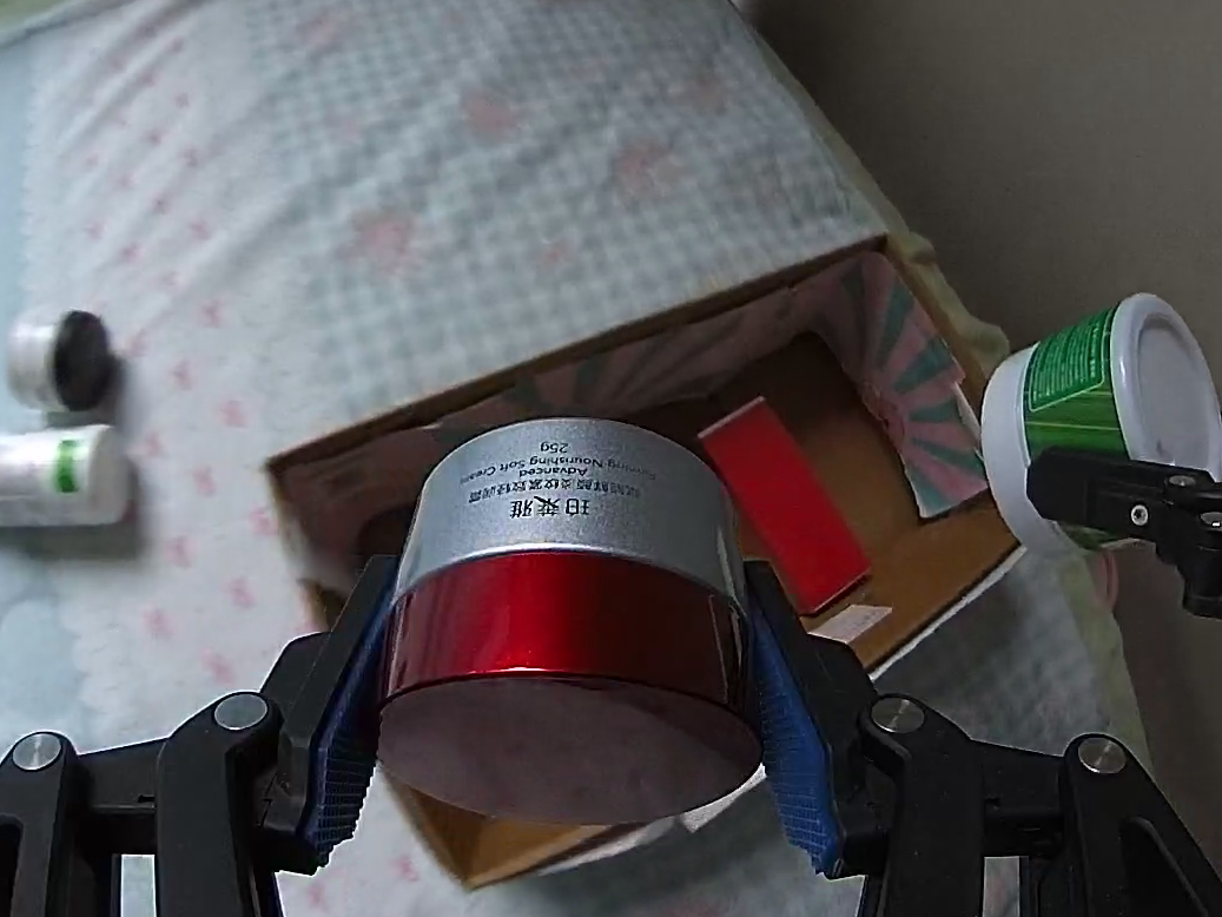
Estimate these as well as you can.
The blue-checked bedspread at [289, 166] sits 42.3cm from the camera.
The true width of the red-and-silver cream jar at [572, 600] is 4.9cm.
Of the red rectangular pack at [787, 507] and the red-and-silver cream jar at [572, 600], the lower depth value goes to the red-and-silver cream jar.
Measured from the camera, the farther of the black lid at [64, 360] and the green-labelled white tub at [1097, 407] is the black lid.
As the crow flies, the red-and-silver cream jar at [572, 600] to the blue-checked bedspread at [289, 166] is 42.1cm.
